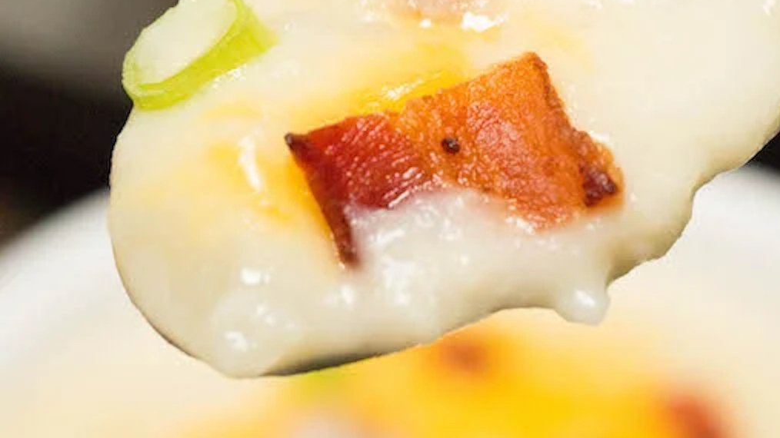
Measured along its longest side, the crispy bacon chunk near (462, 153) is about 0.022 m.
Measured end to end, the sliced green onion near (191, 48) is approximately 0.011 m.
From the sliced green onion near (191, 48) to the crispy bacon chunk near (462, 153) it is 0.024 m.
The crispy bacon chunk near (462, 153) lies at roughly 0.202 m from the camera.
